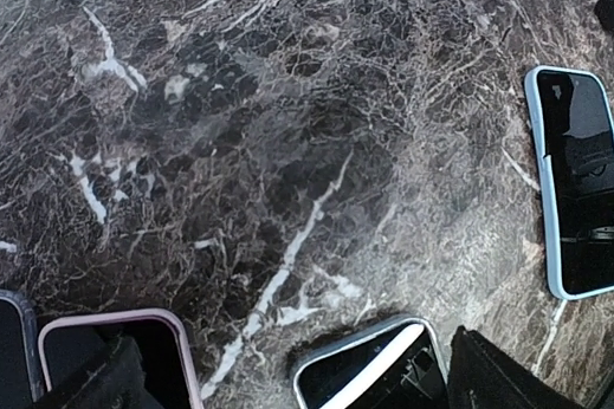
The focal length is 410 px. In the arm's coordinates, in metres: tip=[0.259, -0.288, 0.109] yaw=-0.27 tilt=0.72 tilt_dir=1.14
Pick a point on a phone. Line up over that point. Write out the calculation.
Phone: at (585, 207)
Going straight down, the gripper lands at: (268, 315)
Gap right in the picture ≈ 0.196 m
Gap up in the picture ≈ 0.044 m
Picture right, in the arm's axes = (cos(yaw), sin(yaw)) = (cos(-0.27), sin(-0.27)) = (0.964, -0.267)
Picture up, in the arm's axes = (-sin(yaw), cos(yaw)) = (0.267, 0.964)
Move = gap right × picture right + gap up × picture up = 0.196 × (0.964, -0.267) + 0.044 × (0.267, 0.964) = (0.201, -0.010) m
New position = tip + move = (0.259, -0.288) + (0.201, -0.010) = (0.460, -0.298) m
Distance to move = √(0.201² + (-0.010)²) = 0.201 m
Lined up to begin with (within 0.02 m)? 0.201 ≥ 0.02, so no
